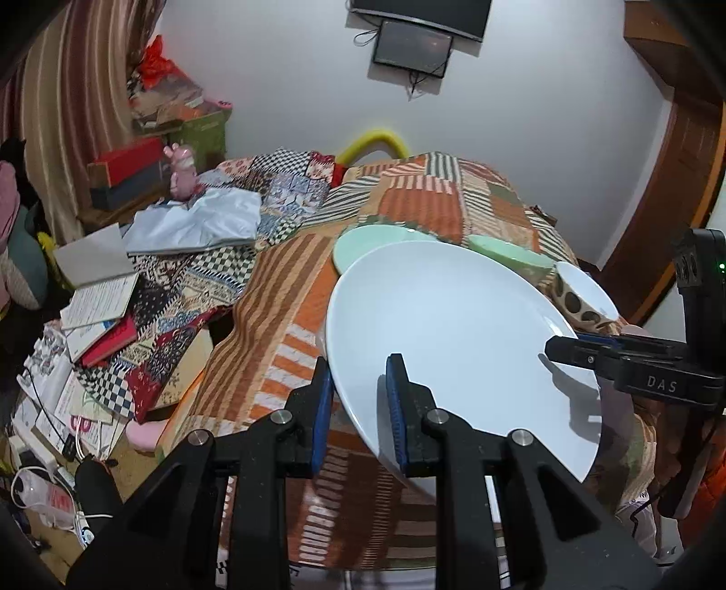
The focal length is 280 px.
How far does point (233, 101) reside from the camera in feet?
4.268

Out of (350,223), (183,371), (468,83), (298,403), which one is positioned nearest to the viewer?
(298,403)

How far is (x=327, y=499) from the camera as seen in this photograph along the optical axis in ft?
0.460

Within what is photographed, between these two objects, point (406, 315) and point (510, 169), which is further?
point (510, 169)

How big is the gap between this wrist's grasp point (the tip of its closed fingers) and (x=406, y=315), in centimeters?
4.6

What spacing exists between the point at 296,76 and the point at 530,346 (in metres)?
1.744

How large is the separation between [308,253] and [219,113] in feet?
5.189

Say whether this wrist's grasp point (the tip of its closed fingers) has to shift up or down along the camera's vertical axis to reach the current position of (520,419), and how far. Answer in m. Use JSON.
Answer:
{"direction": "down", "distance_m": 0.038}

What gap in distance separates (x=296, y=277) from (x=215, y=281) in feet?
1.141

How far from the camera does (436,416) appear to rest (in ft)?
0.249

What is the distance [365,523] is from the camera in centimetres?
13.1

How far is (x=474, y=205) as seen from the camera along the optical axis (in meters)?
0.616

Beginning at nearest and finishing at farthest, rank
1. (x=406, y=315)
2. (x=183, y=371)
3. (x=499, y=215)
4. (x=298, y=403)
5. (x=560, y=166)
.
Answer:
(x=298, y=403) → (x=406, y=315) → (x=183, y=371) → (x=499, y=215) → (x=560, y=166)

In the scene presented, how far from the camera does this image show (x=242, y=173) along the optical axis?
951 millimetres

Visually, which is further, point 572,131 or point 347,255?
point 572,131

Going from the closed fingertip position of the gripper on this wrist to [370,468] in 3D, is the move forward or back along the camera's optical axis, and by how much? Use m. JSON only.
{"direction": "forward", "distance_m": 0.032}

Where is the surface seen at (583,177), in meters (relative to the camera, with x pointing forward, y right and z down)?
(1.424, 1.598, -0.840)

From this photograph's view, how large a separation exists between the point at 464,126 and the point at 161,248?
1634mm

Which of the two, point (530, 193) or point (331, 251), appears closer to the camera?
point (331, 251)

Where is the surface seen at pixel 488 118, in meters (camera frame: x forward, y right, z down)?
(1.310, 0.749, -1.047)

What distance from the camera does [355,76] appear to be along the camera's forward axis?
4.019 ft

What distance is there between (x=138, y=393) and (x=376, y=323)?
1.368 feet

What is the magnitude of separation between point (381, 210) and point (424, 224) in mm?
83

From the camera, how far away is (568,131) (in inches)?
48.61

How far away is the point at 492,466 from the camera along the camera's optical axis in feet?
0.208

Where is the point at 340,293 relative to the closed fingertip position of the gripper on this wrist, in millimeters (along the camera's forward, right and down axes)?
(10, -12, -35)

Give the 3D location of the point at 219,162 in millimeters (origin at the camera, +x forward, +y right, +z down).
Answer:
(1050, -659, -596)
